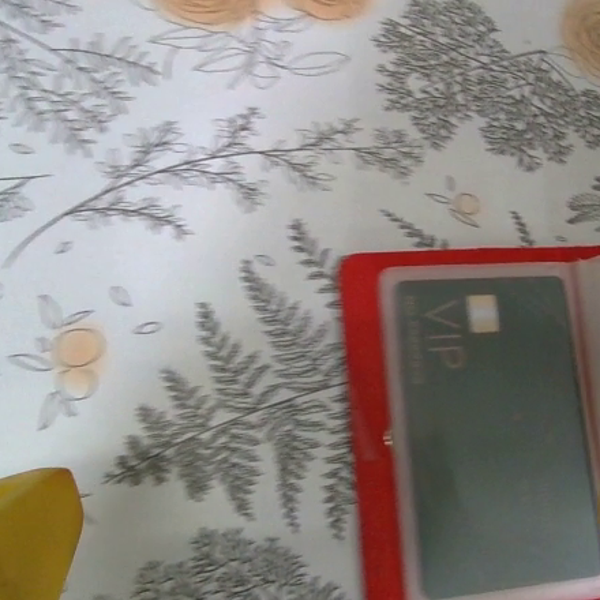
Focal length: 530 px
what length is the dark credit card at [490, 382]
(in cm)
Answer: approximately 9 centimetres
